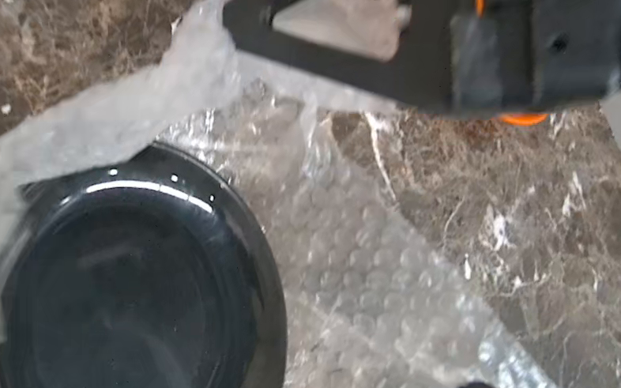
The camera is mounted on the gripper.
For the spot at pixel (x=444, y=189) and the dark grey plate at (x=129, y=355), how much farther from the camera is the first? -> ~16.2 cm
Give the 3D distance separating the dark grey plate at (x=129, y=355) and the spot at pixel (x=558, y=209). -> ~35.7 cm
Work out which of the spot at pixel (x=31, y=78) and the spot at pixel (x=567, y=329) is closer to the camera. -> the spot at pixel (x=31, y=78)
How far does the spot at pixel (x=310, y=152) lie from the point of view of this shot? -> ~32.0 cm
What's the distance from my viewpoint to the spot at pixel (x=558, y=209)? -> ~46.7 cm
